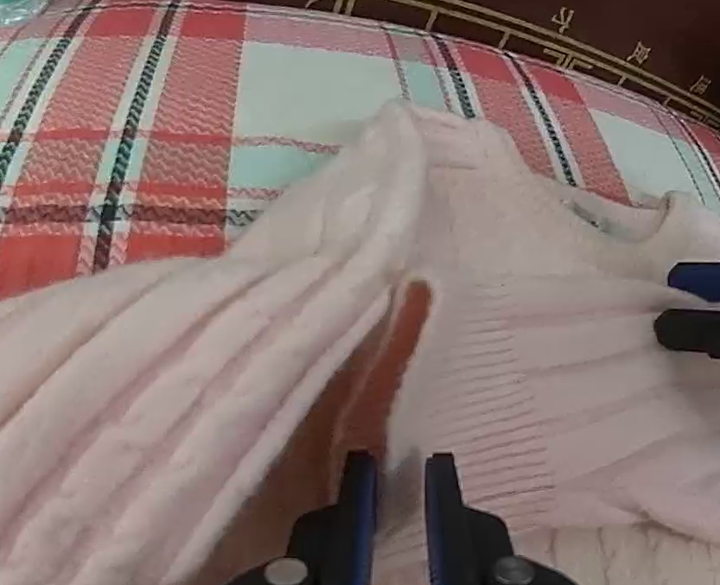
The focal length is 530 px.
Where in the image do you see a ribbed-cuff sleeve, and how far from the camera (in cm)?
(552, 383), 16.3 cm

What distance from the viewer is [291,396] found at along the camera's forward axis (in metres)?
0.097

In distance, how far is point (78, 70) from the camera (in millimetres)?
200

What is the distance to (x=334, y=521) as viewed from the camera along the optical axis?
91mm

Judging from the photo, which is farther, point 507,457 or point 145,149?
point 145,149

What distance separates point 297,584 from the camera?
7.1 cm

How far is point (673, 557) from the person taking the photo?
5.76 inches

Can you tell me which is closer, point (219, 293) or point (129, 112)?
point (219, 293)

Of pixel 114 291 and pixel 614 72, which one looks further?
pixel 614 72

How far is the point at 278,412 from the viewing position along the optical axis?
0.311ft

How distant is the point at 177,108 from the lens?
0.653 ft

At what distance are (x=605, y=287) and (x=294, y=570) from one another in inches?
6.49

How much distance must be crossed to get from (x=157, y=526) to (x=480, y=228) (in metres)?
0.151

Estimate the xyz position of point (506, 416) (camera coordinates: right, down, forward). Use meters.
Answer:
(0.044, 0.037, 0.153)

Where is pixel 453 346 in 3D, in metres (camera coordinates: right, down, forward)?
(0.029, 0.017, 0.162)

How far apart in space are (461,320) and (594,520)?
78 mm

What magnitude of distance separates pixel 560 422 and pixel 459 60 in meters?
0.211

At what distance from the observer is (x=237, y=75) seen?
220mm
